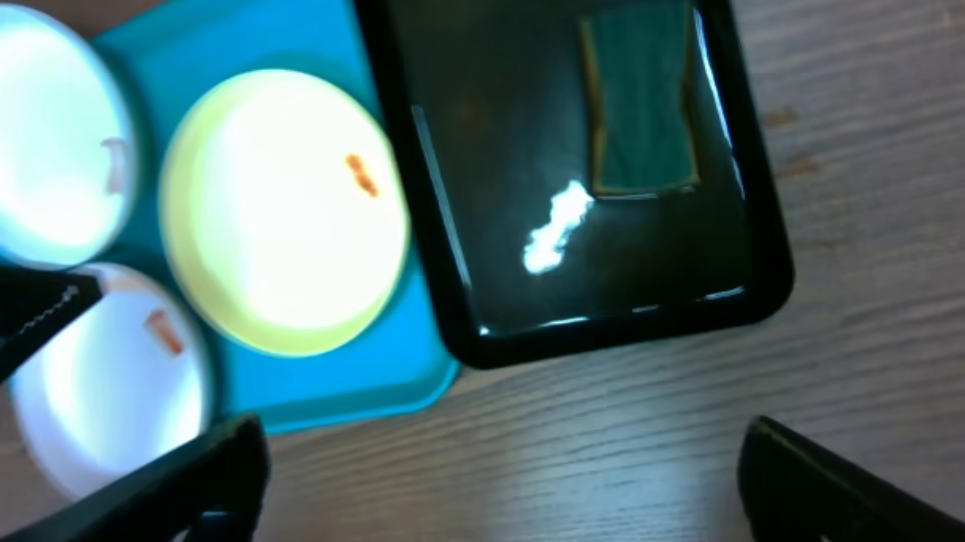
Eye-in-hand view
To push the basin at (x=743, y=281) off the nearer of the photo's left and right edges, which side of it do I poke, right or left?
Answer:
Left
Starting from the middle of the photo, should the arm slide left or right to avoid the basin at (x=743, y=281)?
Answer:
Left
